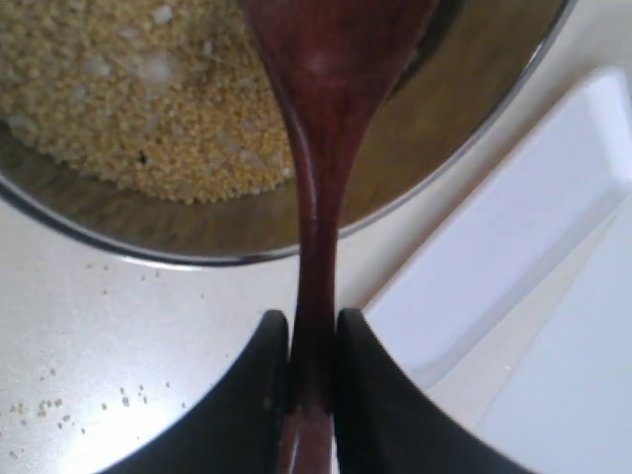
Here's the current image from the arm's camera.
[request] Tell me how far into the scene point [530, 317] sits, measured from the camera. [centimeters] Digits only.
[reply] 50.3
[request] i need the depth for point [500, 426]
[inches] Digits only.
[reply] 25.8
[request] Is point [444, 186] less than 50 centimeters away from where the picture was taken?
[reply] Yes.
